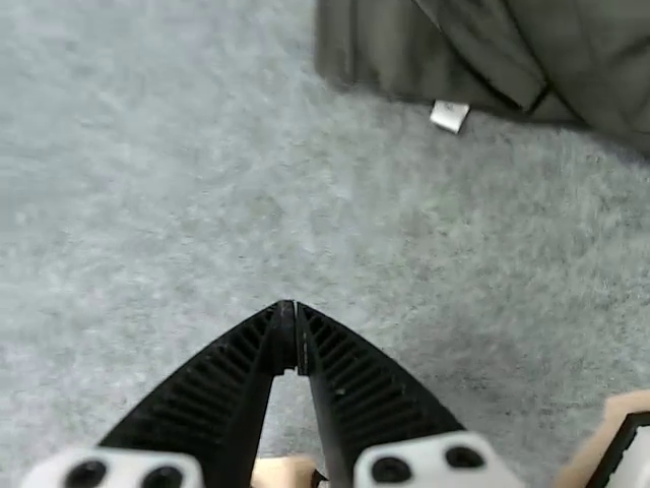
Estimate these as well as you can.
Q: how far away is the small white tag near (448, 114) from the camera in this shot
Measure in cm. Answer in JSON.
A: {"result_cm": 21.8}
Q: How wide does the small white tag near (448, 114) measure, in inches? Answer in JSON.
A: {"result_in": 0.6}
